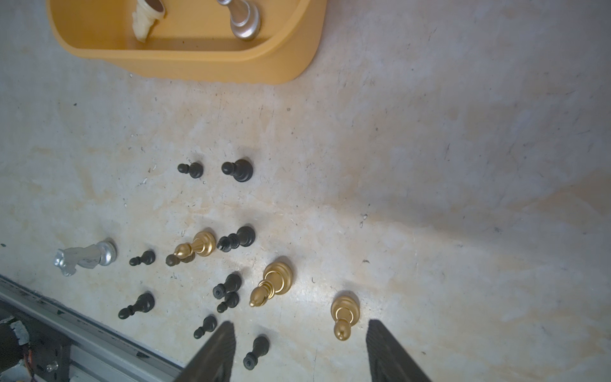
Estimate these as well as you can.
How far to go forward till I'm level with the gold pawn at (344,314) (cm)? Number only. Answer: 6.0
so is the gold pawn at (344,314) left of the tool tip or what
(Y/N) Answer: N
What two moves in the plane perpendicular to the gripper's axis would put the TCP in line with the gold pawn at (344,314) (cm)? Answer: 3.5 right / 7.6 down
